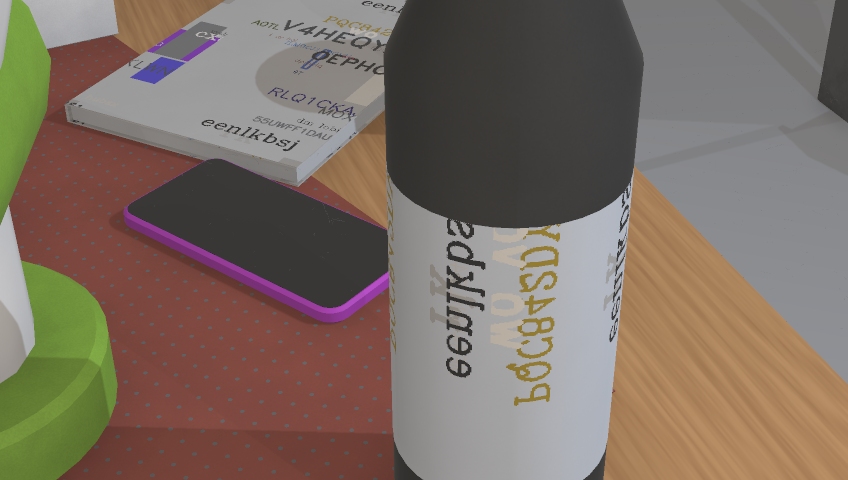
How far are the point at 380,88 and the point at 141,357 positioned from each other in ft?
0.795

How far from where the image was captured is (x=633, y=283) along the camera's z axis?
1.997 feet

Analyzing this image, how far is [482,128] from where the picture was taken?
36.0cm

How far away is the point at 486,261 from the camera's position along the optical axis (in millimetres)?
384

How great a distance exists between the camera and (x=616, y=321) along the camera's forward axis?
42.5 cm

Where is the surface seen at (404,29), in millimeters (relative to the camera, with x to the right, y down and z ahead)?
(-6, -60, 374)

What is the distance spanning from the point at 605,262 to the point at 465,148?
0.063 metres

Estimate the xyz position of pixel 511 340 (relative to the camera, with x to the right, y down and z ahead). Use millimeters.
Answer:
(26, 30, 399)

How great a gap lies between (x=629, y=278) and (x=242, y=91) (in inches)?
10.06

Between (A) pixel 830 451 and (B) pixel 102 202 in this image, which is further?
(B) pixel 102 202

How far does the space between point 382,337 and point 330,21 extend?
0.300 meters

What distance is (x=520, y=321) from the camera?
395mm

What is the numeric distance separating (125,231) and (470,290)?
0.987ft

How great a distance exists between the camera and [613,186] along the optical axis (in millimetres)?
384

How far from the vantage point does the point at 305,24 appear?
31.97 inches

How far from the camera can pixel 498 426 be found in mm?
419

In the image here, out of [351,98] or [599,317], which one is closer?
[599,317]

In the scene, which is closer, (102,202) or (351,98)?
(102,202)

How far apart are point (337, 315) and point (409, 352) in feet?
0.529

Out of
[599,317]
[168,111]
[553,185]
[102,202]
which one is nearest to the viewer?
[553,185]

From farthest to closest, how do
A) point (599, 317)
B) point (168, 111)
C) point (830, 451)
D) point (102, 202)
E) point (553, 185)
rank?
1. point (168, 111)
2. point (102, 202)
3. point (830, 451)
4. point (599, 317)
5. point (553, 185)

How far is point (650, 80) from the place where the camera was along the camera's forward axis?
9.006ft

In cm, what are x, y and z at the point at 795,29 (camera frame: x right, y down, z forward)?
(82.7, -46.9, 294.3)
